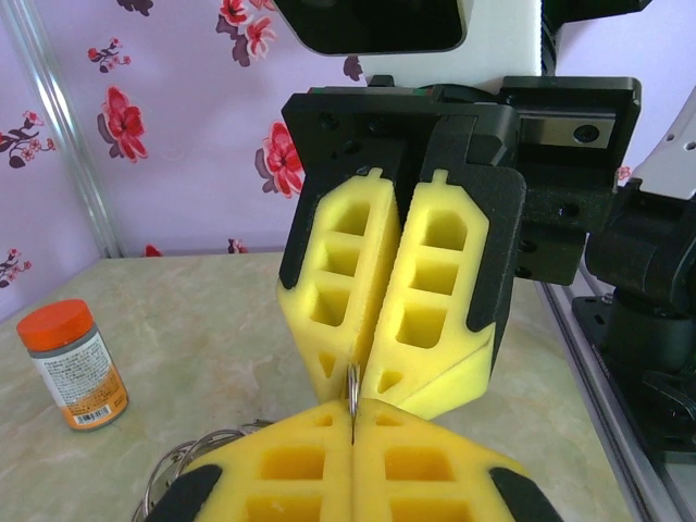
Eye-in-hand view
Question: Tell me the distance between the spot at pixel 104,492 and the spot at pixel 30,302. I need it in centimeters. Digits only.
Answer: 46.6

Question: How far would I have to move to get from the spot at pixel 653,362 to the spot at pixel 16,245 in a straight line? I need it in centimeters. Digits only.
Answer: 80.3

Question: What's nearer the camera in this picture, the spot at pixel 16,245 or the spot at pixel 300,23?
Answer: spot at pixel 300,23

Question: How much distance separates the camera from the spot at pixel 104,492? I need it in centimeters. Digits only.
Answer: 31.9

